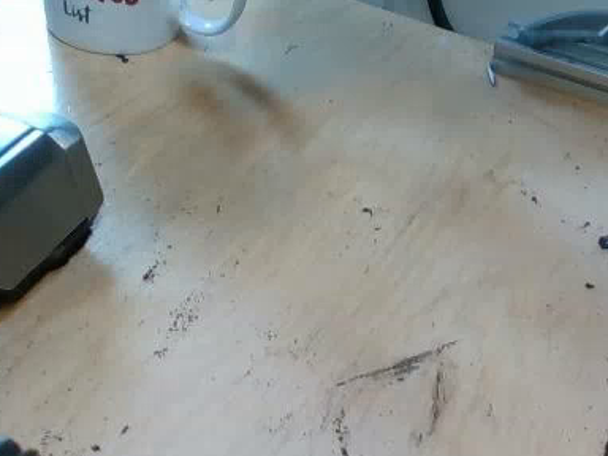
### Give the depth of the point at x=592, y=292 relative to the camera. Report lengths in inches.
~18.2 inches

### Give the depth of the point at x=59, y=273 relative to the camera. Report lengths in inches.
~16.9 inches

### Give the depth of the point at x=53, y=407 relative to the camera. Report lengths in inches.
~14.6 inches

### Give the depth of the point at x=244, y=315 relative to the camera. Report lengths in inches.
~16.6 inches

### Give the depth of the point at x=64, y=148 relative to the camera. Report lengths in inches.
~16.4 inches

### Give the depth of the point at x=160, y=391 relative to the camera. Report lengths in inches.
~15.1 inches

